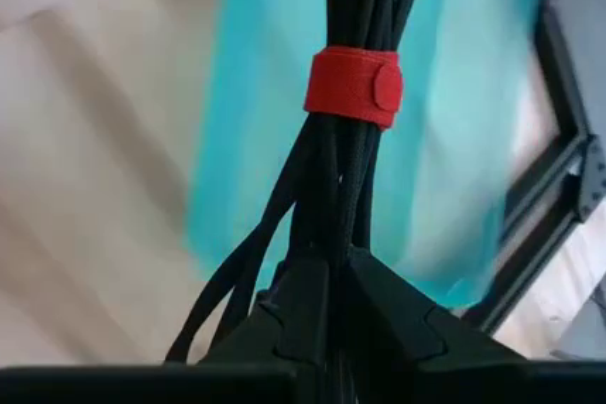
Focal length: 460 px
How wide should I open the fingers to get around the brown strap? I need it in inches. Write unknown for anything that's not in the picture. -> unknown
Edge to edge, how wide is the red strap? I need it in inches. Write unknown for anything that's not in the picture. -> 0.8 in
